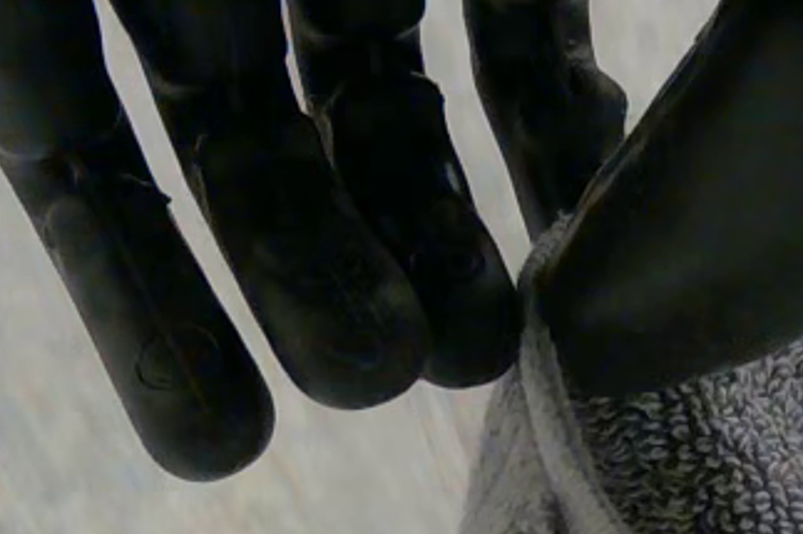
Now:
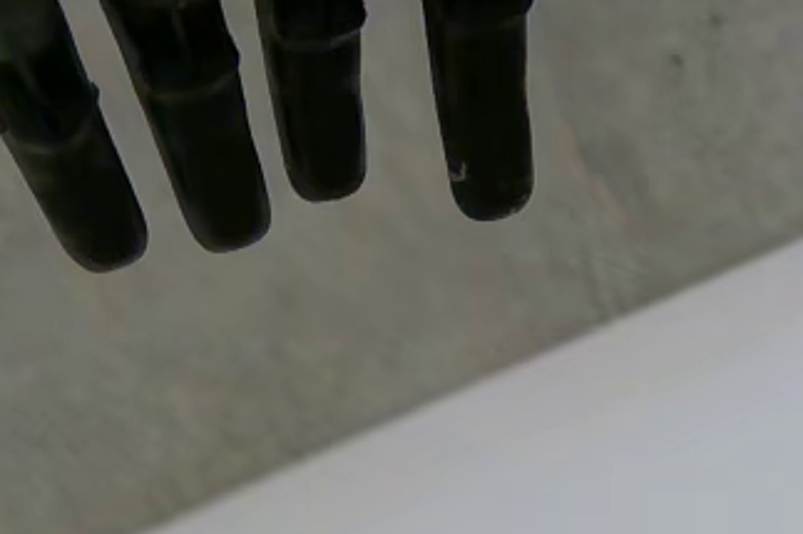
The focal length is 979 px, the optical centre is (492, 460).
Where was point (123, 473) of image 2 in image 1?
out of view
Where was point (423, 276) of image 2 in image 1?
out of view
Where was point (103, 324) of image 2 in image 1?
out of view
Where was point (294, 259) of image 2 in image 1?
out of view
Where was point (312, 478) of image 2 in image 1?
out of view
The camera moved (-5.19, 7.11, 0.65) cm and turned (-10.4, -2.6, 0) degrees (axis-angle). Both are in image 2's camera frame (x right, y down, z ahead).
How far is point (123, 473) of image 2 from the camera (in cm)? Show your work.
Match in image 1: out of view, so can't triangulate
Depth: about 60.4 cm
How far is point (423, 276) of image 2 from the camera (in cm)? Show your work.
Match in image 1: out of view, so can't triangulate
Depth: about 64.0 cm
